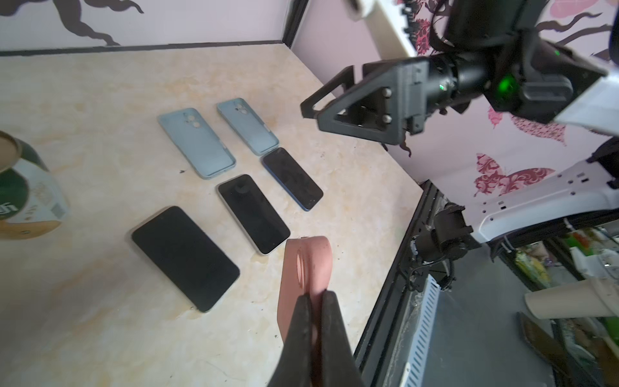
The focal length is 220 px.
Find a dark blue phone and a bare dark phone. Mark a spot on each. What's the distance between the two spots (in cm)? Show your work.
Dark blue phone: at (280, 164), depth ≈ 48.4 cm
Bare dark phone: at (171, 238), depth ≈ 31.6 cm
Offset in the image plane ≈ 17.9 cm
Depth offset = 48.4 − 31.6 = 16.8 cm
Total distance = √(offset in the image plane² + depth offset²) = √(17.9² + 16.8²) = 24.5 cm
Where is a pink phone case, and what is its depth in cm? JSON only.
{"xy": [308, 257], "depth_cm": 9.8}
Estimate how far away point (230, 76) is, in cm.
56.6
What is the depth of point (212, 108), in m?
0.483
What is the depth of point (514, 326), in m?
0.590
